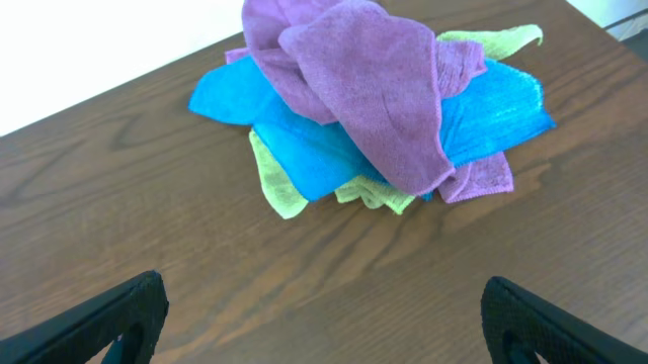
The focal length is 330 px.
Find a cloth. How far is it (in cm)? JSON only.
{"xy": [340, 74], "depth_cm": 26.1}
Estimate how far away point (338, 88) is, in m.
0.26
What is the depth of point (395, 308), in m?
0.27
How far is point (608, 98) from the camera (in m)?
0.32
